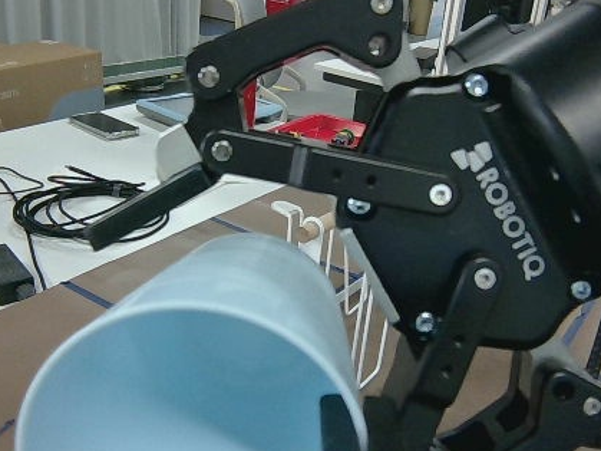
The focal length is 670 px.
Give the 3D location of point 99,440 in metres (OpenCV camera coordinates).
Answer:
(-0.052, 0.056, 0.177)

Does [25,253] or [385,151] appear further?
[25,253]

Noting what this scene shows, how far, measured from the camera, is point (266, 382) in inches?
8.17

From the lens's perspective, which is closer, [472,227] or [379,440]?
[379,440]

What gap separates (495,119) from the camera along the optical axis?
16.9 cm

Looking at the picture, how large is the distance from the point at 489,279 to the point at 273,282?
0.057m

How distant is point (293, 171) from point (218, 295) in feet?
0.136

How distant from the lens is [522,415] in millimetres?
195

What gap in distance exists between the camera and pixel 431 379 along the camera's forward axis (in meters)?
0.179

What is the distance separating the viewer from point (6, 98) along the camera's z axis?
2872 mm

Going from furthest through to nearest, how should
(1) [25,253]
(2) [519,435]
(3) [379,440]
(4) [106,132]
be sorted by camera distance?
(4) [106,132] > (1) [25,253] > (2) [519,435] > (3) [379,440]

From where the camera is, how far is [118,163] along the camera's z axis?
1.278 m

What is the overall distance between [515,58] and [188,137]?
8.7cm

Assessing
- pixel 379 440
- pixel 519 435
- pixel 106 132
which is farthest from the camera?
pixel 106 132

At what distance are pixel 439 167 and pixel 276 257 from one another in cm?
5.1

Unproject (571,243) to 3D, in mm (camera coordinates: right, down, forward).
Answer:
(70, 5, 170)

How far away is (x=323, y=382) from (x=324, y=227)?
12.85 inches

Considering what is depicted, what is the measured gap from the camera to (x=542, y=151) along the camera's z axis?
0.527 ft

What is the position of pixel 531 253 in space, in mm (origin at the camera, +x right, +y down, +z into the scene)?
(61, 7, 176)

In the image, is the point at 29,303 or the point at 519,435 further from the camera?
the point at 29,303

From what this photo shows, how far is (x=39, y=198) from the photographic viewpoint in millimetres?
1085

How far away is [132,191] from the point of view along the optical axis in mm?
1128

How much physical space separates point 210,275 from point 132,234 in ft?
2.915
